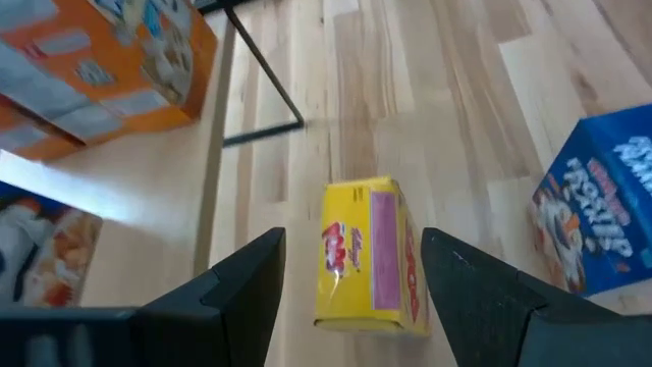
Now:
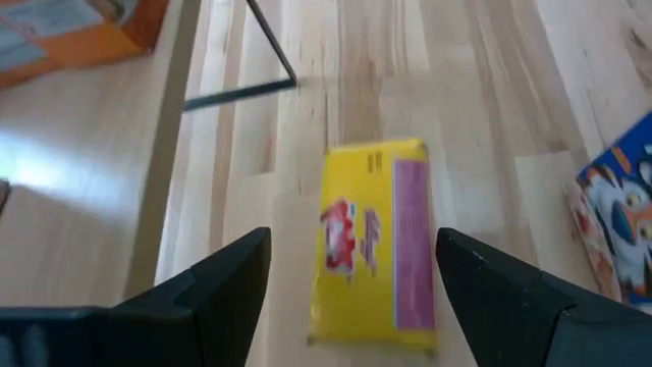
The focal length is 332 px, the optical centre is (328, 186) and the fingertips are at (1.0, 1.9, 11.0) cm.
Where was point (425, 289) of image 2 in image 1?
[395, 280]
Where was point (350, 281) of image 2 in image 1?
[342, 278]
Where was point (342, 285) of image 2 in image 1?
[337, 282]
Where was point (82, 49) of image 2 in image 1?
[151, 122]
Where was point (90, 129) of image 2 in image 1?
[156, 178]
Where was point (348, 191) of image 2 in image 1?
[340, 215]
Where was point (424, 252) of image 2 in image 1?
[394, 257]
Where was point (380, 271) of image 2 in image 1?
[362, 270]
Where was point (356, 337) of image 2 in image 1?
[346, 318]
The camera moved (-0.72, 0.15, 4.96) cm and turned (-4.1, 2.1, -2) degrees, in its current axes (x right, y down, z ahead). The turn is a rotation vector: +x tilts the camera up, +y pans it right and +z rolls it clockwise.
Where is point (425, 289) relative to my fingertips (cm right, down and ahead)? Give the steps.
Match in image 1: (395, 280)
Lens distortion: small
Without the rotation = (395, 280) rotated by (4.1, -2.1, 2) degrees = (379, 256)
Disparity in x = 379 - 425 = -46 px
Pixels from centre = 379 - 328 = 51 px
Depth = (focal length * move right - pixels from centre * move ahead) / disparity = (332 * (-0.72) - 51 * 4.96) / (-46) = (-239.04 - 252.96) / (-46) = -492 / (-46) = 10.7 cm
Right of the camera = (x - centre x) * depth / focal length = (425 - 328) * 10.7 / 332 = 3.1 cm
Down from the camera = (y - centre y) * depth / focal length = (289 - 186) * 10.7 / 332 = 3.3 cm
From the fingertips = (right, down, depth) - fingertips = (3.1, 3.3, 10.7) - (1.0, 1.9, 11.0) = (2.1, 1.4, -0.3) cm
Is that point where the fingertips would close? maybe
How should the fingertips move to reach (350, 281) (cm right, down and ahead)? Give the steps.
Match in image 1: (342, 278)
Lens distortion: small
Without the rotation = (342, 278) rotated by (4.1, -2.1, 2) degrees = (327, 253)
Disparity in y = 253 - 281 = -28 px
Pixels from centre = 253 - 186 = 67 px
Depth = (focal length * move down - pixels from centre * move ahead) / disparity = (332 * 0.15 - 67 * 4.96) / (-28) = (49.8 - 332.32) / (-28) = -282.52 / (-28) = 10.1 cm
Right of the camera = (x - centre x) * depth / focal length = (350 - 328) * 10.1 / 332 = 0.7 cm
Down from the camera = (y - centre y) * depth / focal length = (281 - 186) * 10.1 / 332 = 2.9 cm
From the fingertips = (right, down, depth) - fingertips = (0.7, 2.9, 10.1) - (1.0, 1.9, 11.0) = (-0.3, 1.0, -0.9) cm
Is that point where the fingertips would close? yes
